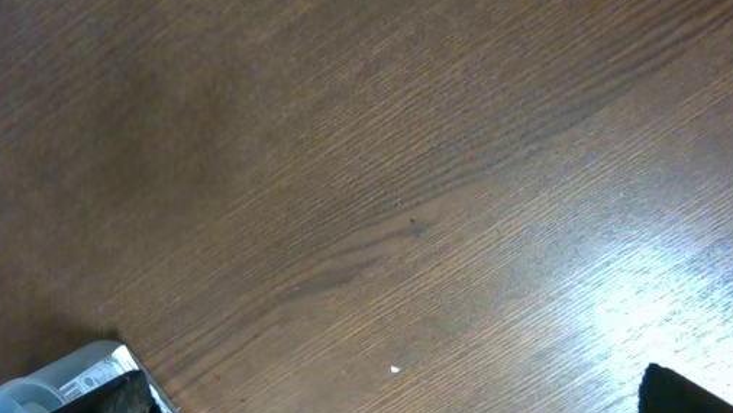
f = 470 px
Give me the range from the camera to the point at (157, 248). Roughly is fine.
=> Estimated at 0.27 meters.
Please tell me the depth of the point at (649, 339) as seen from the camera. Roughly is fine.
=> 0.26 meters.
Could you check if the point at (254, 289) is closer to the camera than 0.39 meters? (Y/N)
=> Y
